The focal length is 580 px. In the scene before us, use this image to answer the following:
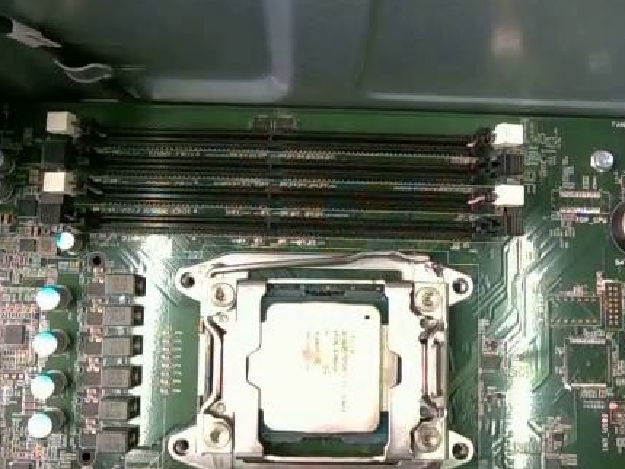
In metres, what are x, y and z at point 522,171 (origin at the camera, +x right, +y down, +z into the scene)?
(0.069, -0.021, 0.189)

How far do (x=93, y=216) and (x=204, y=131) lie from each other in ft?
0.156

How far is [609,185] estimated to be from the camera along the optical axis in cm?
20.6

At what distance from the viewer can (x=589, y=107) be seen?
203 millimetres

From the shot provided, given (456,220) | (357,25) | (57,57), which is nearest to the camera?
(357,25)

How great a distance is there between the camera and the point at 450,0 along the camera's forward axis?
0.462 feet

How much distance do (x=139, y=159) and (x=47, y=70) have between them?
3.9 cm

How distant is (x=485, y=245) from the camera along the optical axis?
7.95 inches

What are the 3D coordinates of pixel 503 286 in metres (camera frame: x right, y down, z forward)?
(0.067, 0.018, 0.200)

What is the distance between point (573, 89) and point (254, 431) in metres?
0.155

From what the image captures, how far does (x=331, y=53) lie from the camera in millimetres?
170

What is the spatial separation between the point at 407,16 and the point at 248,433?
134 mm

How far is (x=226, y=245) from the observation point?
201mm

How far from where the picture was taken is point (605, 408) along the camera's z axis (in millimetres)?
195

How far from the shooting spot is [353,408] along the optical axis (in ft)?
0.611

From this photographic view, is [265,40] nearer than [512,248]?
Yes

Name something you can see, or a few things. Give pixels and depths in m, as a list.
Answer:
- cpu cover [426,324]: 0.193 m

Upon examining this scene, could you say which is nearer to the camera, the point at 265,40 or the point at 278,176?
the point at 265,40
